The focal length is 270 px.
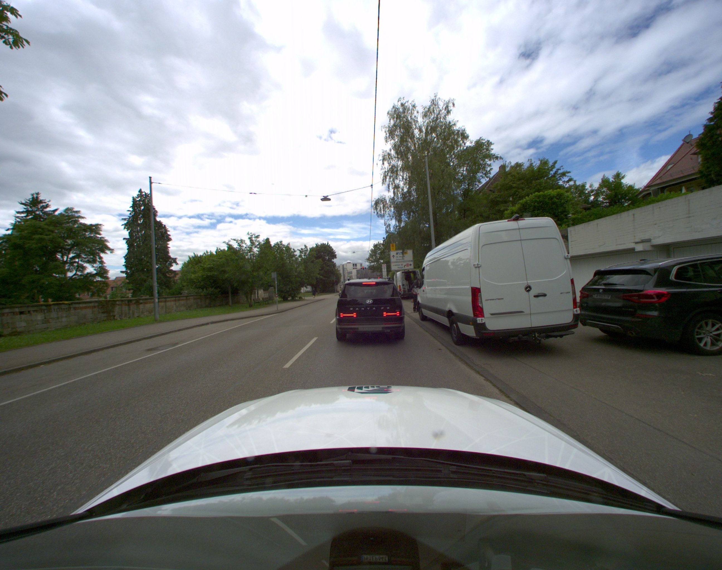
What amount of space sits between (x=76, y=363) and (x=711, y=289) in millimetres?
13762

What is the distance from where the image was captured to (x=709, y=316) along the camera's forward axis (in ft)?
14.7

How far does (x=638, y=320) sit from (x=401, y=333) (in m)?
4.72

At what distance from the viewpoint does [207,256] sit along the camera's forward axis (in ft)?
102

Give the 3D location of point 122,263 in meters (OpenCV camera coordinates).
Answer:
(-39.76, -3.23, 44.17)

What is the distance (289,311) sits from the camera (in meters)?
20.5

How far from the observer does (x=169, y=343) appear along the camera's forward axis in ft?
30.7

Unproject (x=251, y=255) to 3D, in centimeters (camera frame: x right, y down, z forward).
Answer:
(-989, -241, 2330)

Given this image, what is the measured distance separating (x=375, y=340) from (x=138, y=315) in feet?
62.9

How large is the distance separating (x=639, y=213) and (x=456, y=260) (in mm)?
7986

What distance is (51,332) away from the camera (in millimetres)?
12272

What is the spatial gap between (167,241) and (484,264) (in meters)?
58.1

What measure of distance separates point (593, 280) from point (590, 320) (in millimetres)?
872

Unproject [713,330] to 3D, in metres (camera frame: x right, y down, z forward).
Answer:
(5.79, 0.78, 4.50)

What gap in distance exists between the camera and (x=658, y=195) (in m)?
12.6

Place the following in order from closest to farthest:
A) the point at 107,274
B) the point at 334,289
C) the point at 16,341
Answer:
the point at 16,341
the point at 107,274
the point at 334,289

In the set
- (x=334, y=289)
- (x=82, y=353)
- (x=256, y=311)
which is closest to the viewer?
(x=82, y=353)

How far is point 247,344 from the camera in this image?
761 centimetres

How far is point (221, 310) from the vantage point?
73.7ft

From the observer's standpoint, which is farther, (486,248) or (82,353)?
(82,353)

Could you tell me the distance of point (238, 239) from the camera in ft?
74.2

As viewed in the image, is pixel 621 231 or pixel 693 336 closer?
pixel 693 336

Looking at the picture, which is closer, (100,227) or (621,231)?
(621,231)
